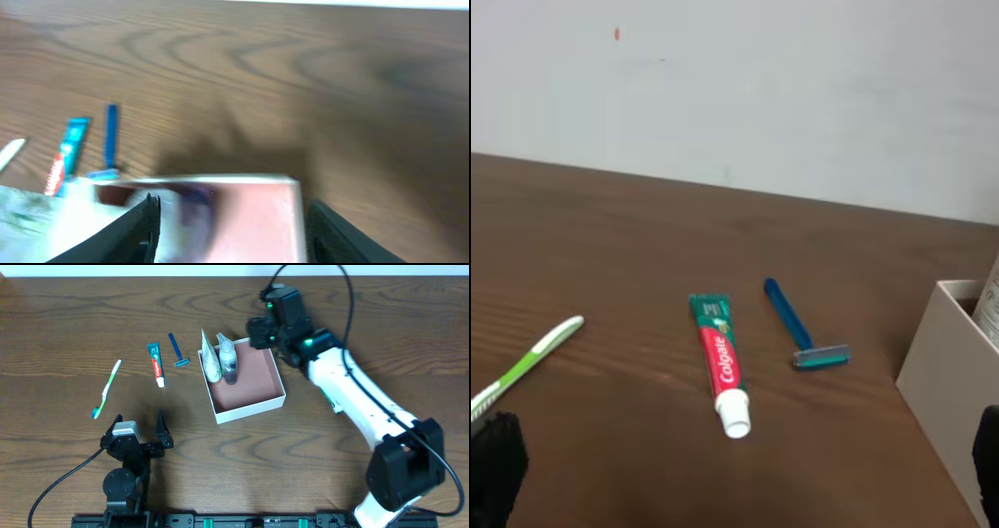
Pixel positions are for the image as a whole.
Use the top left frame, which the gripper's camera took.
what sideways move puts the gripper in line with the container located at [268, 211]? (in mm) It comes to 39 mm to the right.
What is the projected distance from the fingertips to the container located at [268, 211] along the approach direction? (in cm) The container located at [268, 211]: 13.1 cm.
